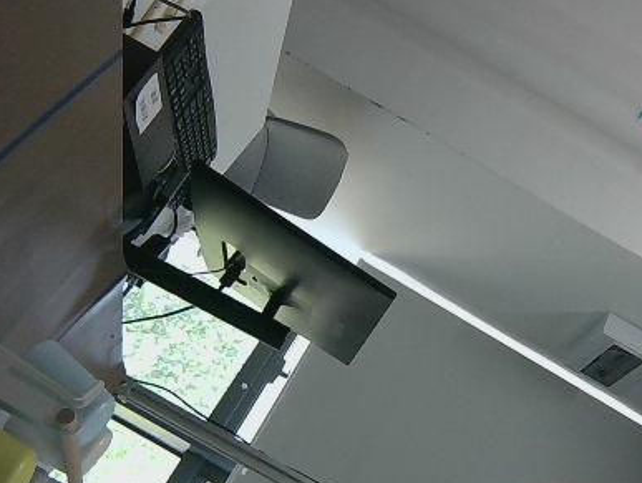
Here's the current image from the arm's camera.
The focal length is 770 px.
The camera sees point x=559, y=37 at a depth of 265 centimeters.
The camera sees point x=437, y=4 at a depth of 246 centimeters.
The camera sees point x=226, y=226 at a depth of 112 centimeters.
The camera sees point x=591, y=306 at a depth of 255 centimeters.
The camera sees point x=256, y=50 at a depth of 149 centimeters.
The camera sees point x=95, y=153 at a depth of 82 centimeters.
